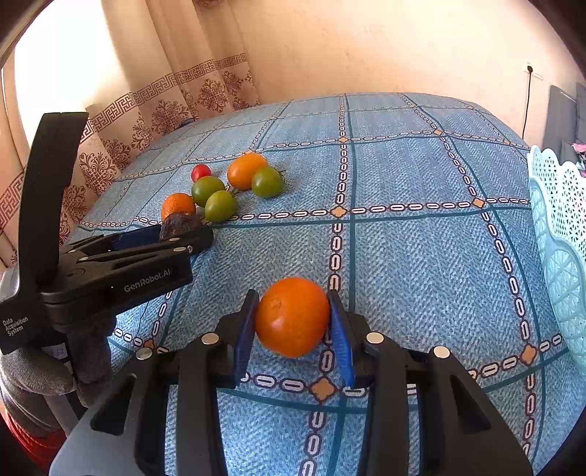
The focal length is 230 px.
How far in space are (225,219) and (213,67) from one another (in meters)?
0.79

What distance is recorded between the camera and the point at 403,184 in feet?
0.67

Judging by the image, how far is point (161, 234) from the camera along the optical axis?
17.6 cm

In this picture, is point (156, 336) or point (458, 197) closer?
point (156, 336)

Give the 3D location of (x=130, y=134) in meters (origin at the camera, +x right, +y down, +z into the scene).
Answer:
(-0.445, -0.291, 0.454)

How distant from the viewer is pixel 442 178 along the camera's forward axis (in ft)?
0.66

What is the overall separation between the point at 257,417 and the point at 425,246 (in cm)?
16.3

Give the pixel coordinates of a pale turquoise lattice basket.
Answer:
(560, 238)

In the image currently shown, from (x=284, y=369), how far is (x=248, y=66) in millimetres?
1266

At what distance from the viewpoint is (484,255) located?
13.2 centimetres

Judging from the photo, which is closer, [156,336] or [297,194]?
[156,336]

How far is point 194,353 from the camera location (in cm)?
6.6

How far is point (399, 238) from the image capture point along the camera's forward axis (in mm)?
163

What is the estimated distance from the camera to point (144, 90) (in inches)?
18.60

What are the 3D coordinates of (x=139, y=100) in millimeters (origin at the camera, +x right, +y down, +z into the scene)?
(-476, -437, 484)

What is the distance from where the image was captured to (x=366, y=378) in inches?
2.43

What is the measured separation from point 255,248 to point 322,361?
0.10 metres

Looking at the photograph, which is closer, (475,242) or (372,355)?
(372,355)
